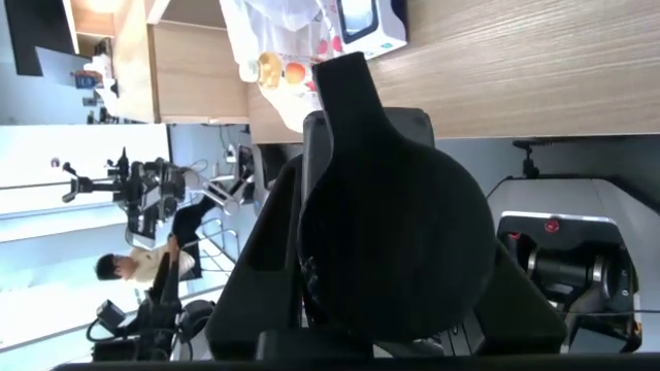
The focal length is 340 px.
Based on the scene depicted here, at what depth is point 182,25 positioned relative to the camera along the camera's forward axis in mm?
899

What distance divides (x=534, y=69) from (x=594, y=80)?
0.058m

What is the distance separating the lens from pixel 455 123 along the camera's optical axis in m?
0.444

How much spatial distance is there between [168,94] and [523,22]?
2.848ft

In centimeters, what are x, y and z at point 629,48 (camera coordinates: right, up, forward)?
(26.3, 11.8, 29.4)

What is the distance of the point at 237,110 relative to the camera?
3.429 ft

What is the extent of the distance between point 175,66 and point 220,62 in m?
0.124

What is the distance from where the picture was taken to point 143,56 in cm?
92.2

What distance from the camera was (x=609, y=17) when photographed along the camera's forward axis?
303 mm

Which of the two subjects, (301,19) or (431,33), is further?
(301,19)

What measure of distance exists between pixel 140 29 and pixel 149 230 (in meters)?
1.298

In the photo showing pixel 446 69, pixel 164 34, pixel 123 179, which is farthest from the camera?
pixel 123 179

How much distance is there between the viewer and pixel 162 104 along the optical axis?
92.8cm

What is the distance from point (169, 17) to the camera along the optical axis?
86.9 centimetres

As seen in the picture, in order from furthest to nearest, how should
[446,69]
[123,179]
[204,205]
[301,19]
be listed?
[204,205] > [123,179] > [301,19] > [446,69]

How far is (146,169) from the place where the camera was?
6.541 ft

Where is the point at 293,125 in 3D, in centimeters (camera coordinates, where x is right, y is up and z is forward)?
(-7.1, 11.8, 68.7)

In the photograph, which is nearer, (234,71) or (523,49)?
(523,49)

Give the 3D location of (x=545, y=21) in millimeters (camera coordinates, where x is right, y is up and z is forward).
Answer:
(224, 168, 347)

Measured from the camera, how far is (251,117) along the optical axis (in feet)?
3.348

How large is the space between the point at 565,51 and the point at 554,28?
2.8cm

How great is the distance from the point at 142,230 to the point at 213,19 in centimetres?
139.1

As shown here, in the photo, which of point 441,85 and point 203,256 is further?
point 203,256
